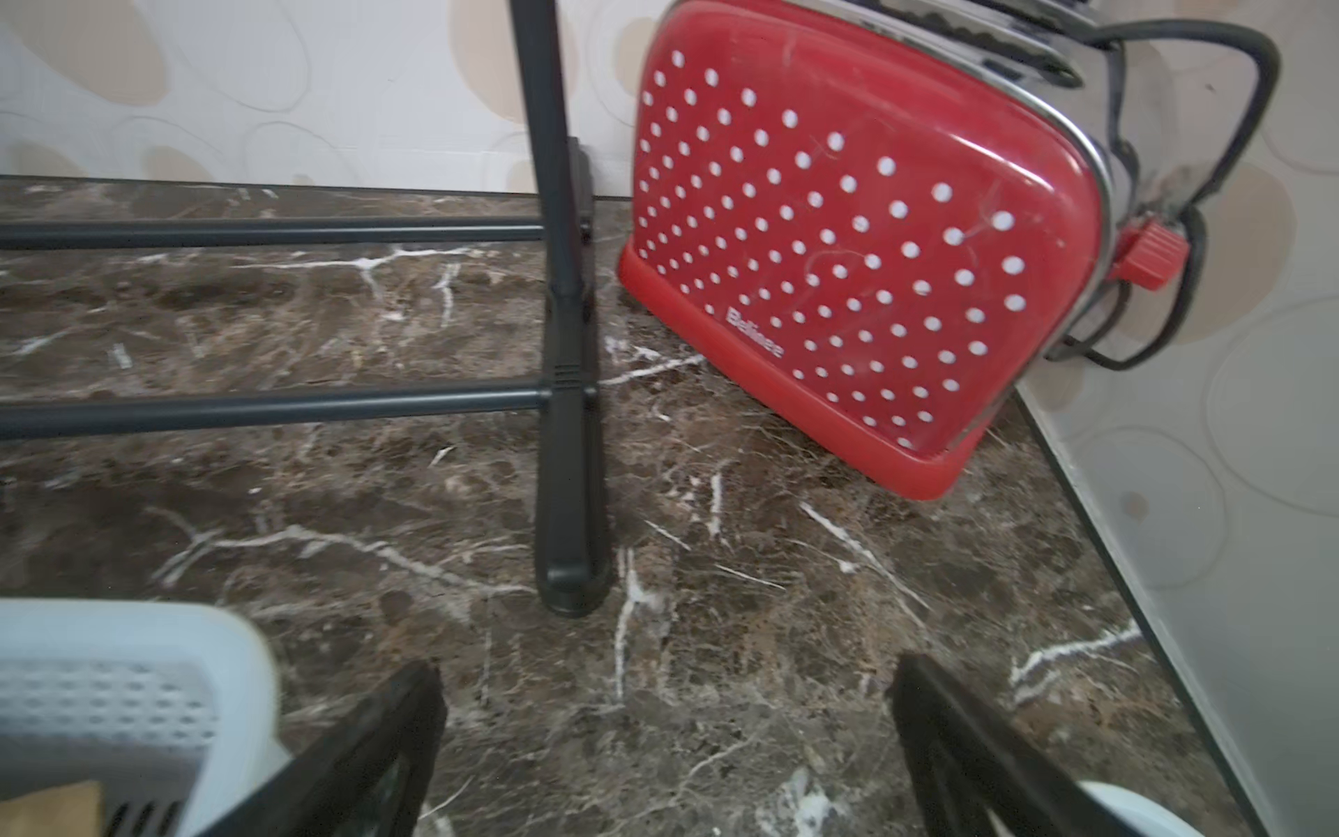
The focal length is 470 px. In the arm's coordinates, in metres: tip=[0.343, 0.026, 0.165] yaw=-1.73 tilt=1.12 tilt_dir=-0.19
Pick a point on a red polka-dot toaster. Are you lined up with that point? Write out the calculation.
Red polka-dot toaster: at (853, 238)
Where the gripper would land if lowered straight down: (651, 749)
Offset right in the image ≈ 0.085 m
Offset up in the image ≈ 0.176 m
Image right, in the arm's axes = (cos(yaw), sin(yaw)) = (cos(-1.73), sin(-1.73)) = (-0.159, -0.987)
Image up, in the arm's axes = (-sin(yaw), cos(yaw)) = (0.987, -0.159)
Move = offset right × image right + offset up × image up = 0.085 × (-0.159, -0.987) + 0.176 × (0.987, -0.159) = (0.160, -0.112) m
New position = tip + move = (0.343, 0.026) + (0.160, -0.112) = (0.503, -0.086) m
Length of the move = √(0.160² + (-0.112)²) = 0.195 m
Lined up (within 0.02 m)? 0.195 ≥ 0.02, so no
